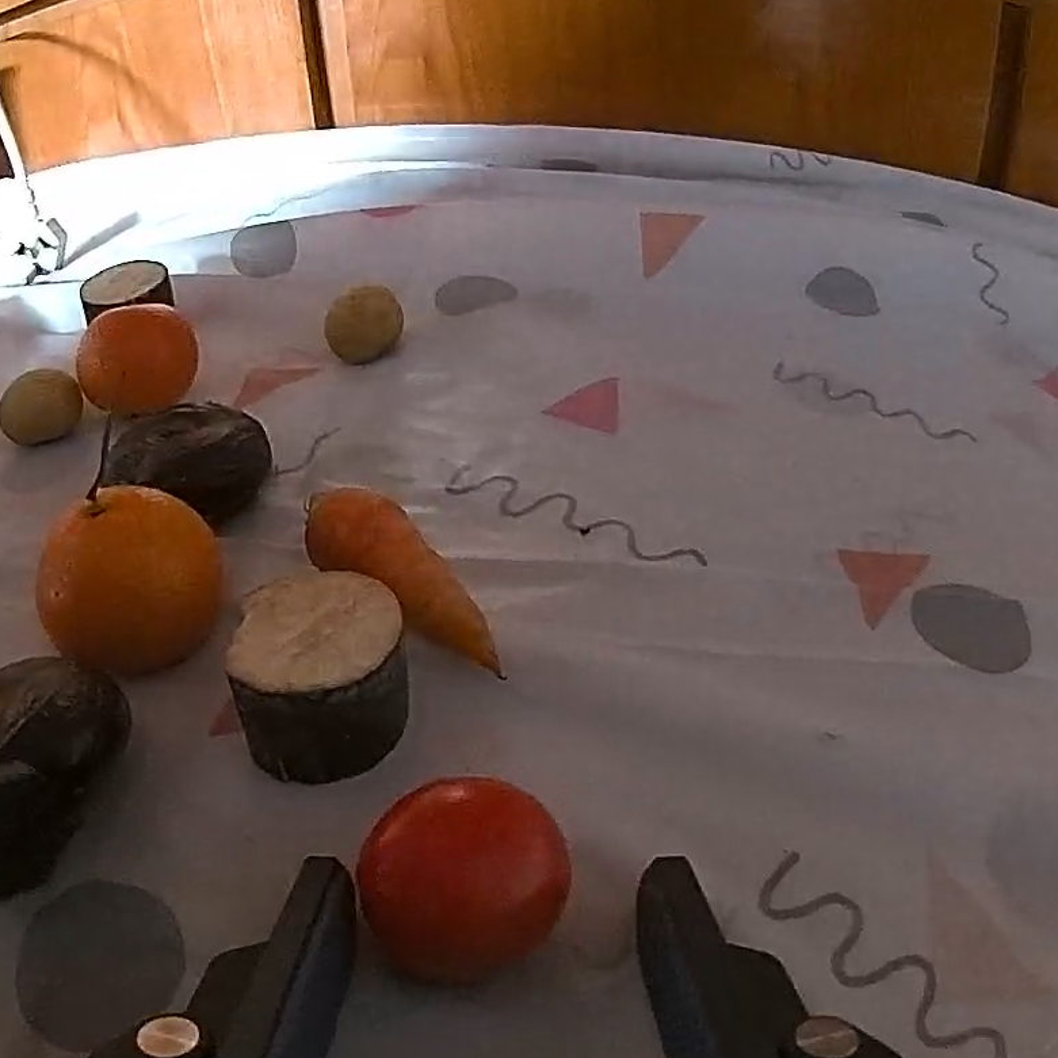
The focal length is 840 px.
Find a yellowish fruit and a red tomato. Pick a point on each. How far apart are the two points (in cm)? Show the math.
Yellowish fruit: at (41, 404), depth ~ 22.3 cm
Red tomato: at (462, 874), depth ~ 10.8 cm
Offset across the image ~ 17.3 cm
Depth offset = 22.3 - 10.8 = 11.5 cm
Straight-line distance = sqrt(offset across the image**2 + depth offset**2) = sqrt(17.3**2 + 11.5**2) = 20.8 cm
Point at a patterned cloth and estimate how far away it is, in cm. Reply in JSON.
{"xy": [1035, 642], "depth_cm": 16.0}
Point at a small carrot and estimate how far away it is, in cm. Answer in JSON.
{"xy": [365, 533], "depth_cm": 17.0}
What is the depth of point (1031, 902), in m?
0.119
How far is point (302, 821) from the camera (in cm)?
13.9
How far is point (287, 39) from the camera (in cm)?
37.5
